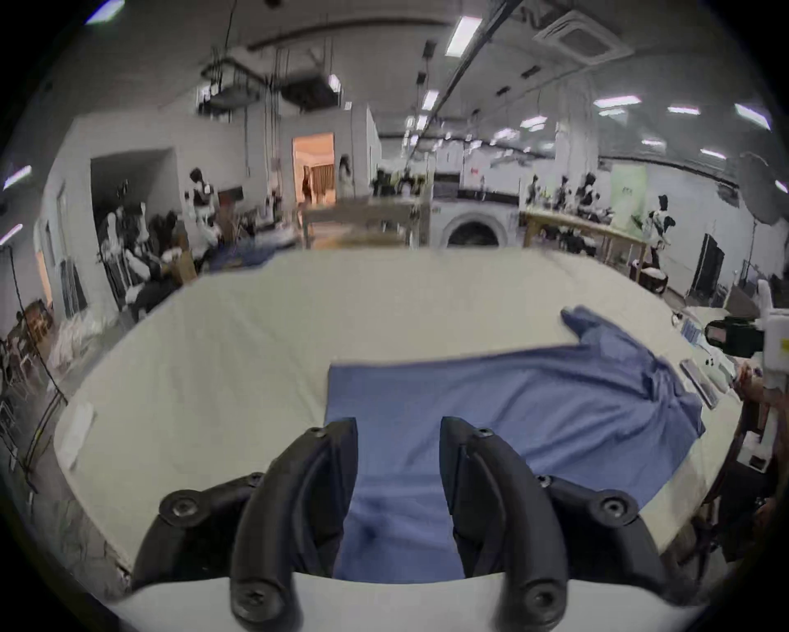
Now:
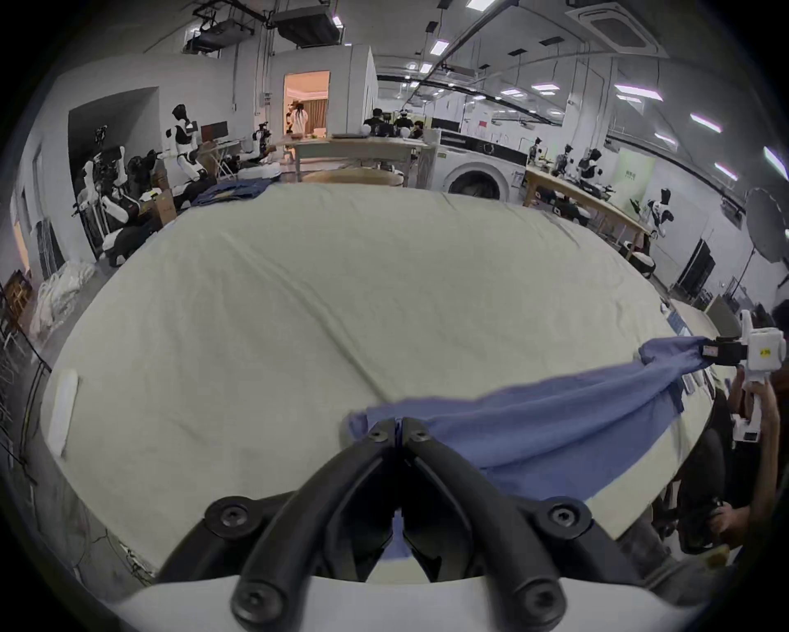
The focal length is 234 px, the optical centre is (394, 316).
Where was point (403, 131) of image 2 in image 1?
[404, 189]
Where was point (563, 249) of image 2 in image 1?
[558, 284]
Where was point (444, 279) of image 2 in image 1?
[421, 335]
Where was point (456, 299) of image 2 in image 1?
[431, 354]
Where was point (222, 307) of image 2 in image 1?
[220, 365]
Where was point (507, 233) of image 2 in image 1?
[497, 279]
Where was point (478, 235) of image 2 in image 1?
[465, 286]
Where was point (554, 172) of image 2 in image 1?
[554, 207]
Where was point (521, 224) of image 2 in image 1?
[514, 267]
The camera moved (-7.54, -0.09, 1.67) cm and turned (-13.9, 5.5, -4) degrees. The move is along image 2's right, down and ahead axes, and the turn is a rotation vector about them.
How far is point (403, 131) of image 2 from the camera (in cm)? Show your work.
Same point in image 1: (404, 189)
Lens distortion: too large to triangulate
Depth ≈ 206.5 cm
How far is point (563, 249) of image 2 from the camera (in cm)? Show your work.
Same point in image 1: (558, 284)
Lens distortion: too large to triangulate
Depth ≈ 61.5 cm
